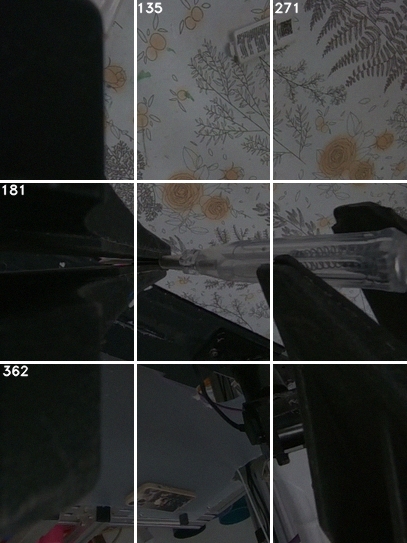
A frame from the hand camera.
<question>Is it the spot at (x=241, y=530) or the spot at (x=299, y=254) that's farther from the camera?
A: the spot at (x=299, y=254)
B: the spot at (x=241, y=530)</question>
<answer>B</answer>
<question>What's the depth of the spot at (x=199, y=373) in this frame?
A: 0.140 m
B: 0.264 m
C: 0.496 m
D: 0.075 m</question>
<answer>C</answer>
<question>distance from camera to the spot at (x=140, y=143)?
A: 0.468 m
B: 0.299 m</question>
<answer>B</answer>
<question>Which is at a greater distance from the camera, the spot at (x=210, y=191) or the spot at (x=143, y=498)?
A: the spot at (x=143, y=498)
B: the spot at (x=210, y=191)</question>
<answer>A</answer>
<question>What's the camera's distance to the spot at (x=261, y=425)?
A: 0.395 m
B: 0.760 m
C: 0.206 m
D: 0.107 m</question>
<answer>A</answer>
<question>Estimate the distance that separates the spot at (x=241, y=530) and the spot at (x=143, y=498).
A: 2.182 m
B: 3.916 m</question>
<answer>A</answer>
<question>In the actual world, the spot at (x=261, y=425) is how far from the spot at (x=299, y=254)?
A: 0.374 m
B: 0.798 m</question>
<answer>A</answer>
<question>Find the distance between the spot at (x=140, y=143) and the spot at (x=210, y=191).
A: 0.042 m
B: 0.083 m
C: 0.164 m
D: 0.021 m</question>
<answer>B</answer>
